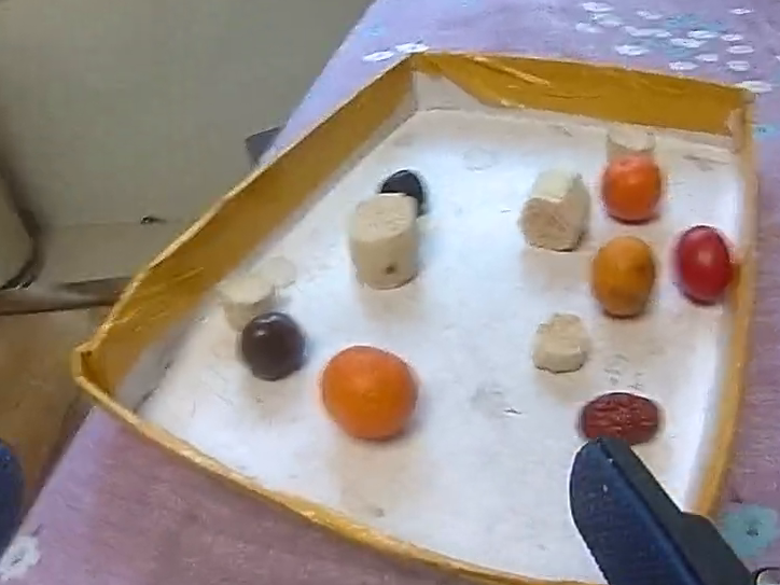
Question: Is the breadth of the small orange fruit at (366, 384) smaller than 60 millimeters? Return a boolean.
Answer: True

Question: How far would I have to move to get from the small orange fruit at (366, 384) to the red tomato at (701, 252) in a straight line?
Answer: 153 millimeters

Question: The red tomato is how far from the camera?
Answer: 240 millimeters

